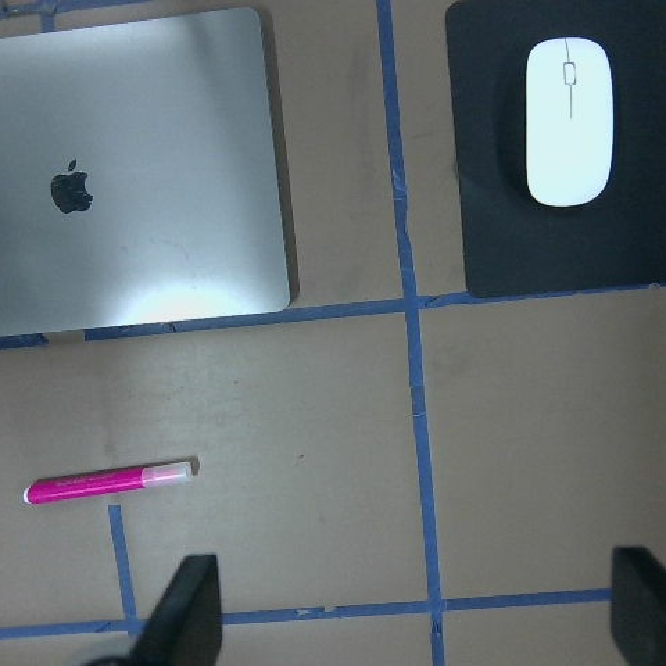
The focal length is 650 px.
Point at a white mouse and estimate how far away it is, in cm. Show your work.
Position in the image: (569, 86)
Endpoints: (569, 38), (569, 206)
Size in the image = 206 − 38 = 168 px
Real size ≈ 11.2 cm
Distance from the camera = focal length × real size ÷ size in the image = 650 × 11.2 ÷ 168 = 43.3 cm
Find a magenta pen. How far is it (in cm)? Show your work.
Position in the image: (90, 484)
Endpoints: (24, 494), (190, 470)
Size in the image = √((190 − 24)² + (494 − 470)²) = 168 px
Real size ≈ 13.5 cm
Distance from the camera = focal length × real size ÷ size in the image = 650 × 13.5 ÷ 168 = 52.2 cm
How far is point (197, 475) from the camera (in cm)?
50.7
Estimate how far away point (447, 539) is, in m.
0.503
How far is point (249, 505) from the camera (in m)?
0.508
